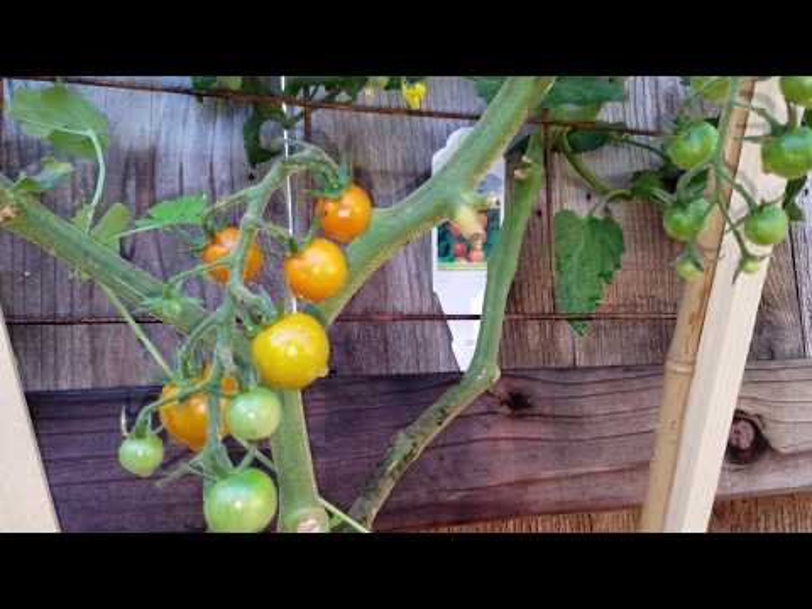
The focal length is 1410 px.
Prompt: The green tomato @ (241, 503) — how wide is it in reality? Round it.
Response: about 3 cm

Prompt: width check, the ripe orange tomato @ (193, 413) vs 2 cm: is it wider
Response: yes

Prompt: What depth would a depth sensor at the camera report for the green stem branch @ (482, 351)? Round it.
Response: about 74 cm

